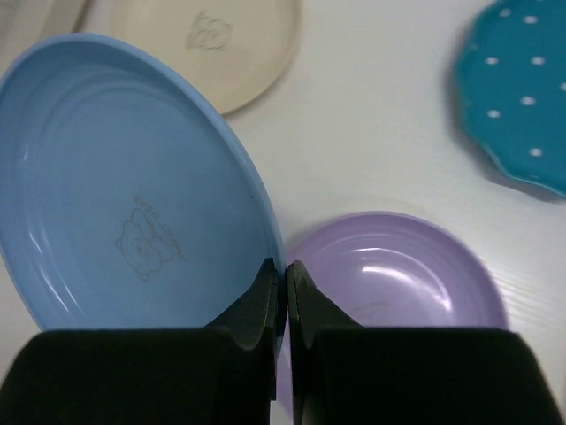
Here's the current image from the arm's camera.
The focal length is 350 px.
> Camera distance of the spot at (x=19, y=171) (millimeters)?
Somewhere near 195 mm.
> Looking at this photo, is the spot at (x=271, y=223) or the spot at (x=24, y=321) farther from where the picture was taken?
The spot at (x=24, y=321), it's more distant.
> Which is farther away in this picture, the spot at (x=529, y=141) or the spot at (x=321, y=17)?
The more distant is the spot at (x=321, y=17).
